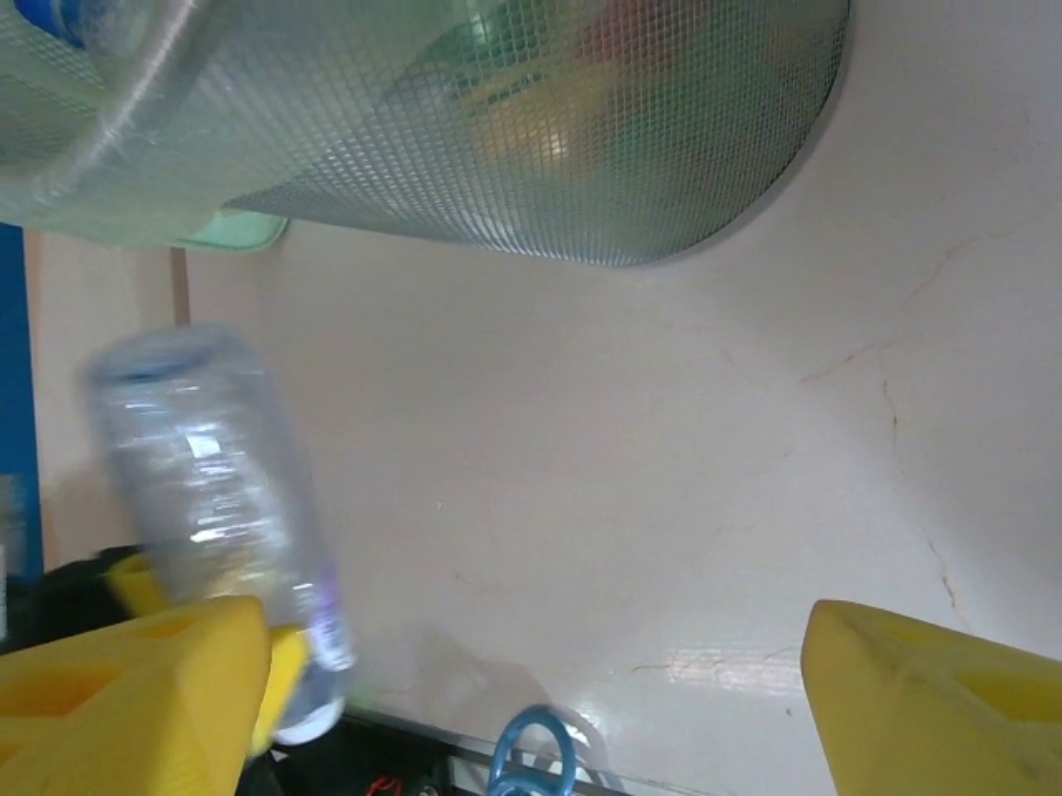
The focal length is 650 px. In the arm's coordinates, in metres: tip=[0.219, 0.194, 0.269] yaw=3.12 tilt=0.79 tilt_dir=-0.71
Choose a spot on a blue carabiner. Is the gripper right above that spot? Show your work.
Blue carabiner: pixel (540, 712)
Spot straight below the gripper: (878, 474)
Offset right in the picture ≈ -0.190 m
Offset up in the picture ≈ -0.166 m
Picture right, in the arm's axes = (cos(yaw), sin(yaw)) = (cos(3.12), sin(3.12)) = (-1.000, 0.022)
Picture up, in the arm's axes = (-sin(yaw), cos(yaw)) = (-0.022, -1.000)
Move = offset right · picture right + offset up · picture up = -0.190 · (-1.000, 0.022) + (-0.166) · (-0.022, -1.000) = (0.194, 0.162) m
Target = tip + move = (0.219, 0.194) + (0.194, 0.162) = (0.413, 0.356) m
Length of the move = √(0.194² + 0.162²) = 0.253 m
Lined up (within 0.02 m)? 0.253 ≥ 0.02, so no
